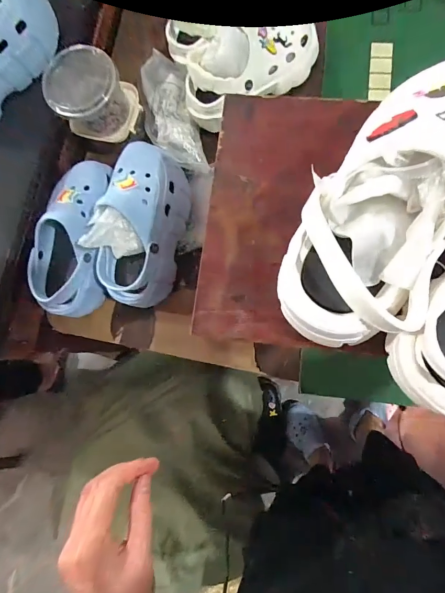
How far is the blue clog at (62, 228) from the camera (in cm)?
58.4
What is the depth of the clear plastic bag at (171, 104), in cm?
63.5
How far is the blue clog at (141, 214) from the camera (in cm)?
55.5
